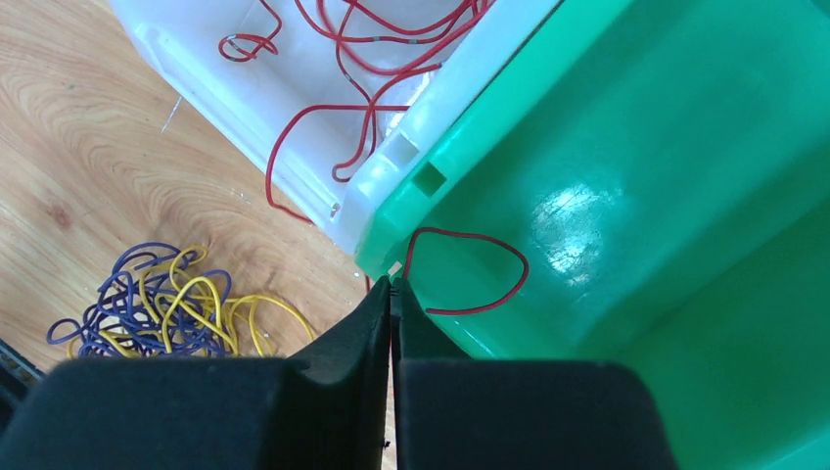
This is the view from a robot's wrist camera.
Prompt: If the end effector travels 0.91 inches straight along where it's pointed, does it stop short of the white bin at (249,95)? Write 1 for yes and 0 for no.
Response: 1

Prompt: sideways move needed to align with the white bin (inches)? Spell it out.
Response: Left two inches

